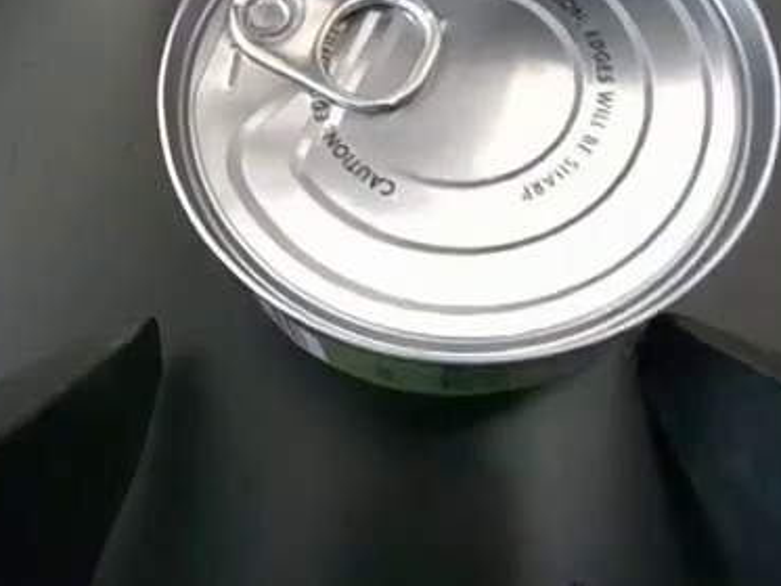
Question: Compute the depth of the silver-lidded can in camera coordinates. Use a full sentence.
Answer: In camera coordinates, the silver-lidded can has a depth of 88 millimetres.

Question: Could you work out how far sideways the hand must move to line up with the silver-lidded can? Use a full sentence.
Answer: Measured sideways from the fingers, the position of the silver-lidded can is 6 millimetres to the right.

